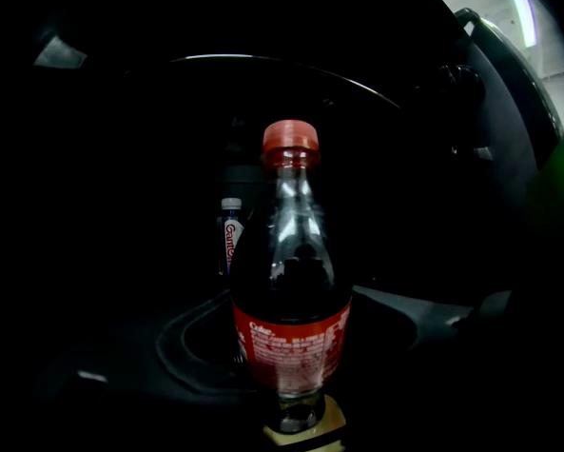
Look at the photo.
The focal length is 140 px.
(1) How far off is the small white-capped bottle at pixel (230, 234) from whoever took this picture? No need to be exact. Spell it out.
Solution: Two hundred three millimetres
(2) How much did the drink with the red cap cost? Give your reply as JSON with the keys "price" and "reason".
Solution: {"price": null, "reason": "I can't tell, as the photo doesn't show what was paid for it"}
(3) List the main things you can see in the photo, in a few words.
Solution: Red-capped cola bottle, small white-capped bottle, dark surroundings, bright light
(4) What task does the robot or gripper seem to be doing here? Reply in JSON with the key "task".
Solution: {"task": "handling a bottle of cola, either picking it up or putting it down"}
